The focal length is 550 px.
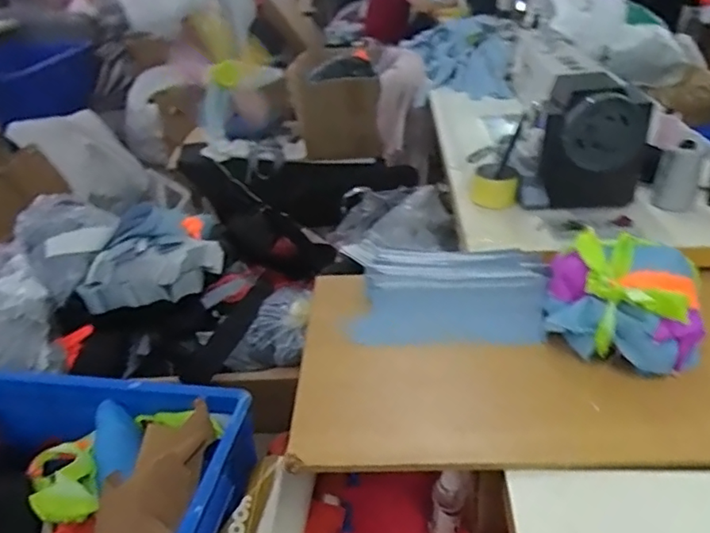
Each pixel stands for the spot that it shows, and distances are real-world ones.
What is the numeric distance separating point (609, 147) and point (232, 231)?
69.3 cm

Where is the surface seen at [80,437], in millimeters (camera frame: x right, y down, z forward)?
(-378, 236, 766)

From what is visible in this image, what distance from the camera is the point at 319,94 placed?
5.606ft

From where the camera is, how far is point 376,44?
264.4 centimetres

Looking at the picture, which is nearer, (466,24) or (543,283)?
(543,283)

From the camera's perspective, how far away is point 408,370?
0.672 metres

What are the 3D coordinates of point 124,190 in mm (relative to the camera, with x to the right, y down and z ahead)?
(-929, -306, 2238)

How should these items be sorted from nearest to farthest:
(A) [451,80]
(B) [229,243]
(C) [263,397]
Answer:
(C) [263,397], (B) [229,243], (A) [451,80]

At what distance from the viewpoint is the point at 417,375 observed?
0.666 m

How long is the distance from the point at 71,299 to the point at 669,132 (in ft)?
3.689

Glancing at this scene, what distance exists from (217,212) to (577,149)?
63.94 inches

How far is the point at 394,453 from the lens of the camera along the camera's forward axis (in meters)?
0.579

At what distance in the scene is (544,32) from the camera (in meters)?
1.197

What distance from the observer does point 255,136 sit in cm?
214.9

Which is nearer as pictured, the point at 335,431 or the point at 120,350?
the point at 335,431

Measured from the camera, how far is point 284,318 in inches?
33.34

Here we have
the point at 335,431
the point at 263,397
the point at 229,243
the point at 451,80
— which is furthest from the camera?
the point at 451,80

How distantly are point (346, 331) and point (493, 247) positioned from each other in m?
0.287

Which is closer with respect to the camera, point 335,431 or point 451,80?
point 335,431

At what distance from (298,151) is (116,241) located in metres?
1.056

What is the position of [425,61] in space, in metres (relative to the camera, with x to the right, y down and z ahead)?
(0.229, -0.665, 1.780)

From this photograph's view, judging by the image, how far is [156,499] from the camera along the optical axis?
0.625 meters

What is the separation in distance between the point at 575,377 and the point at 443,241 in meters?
0.541
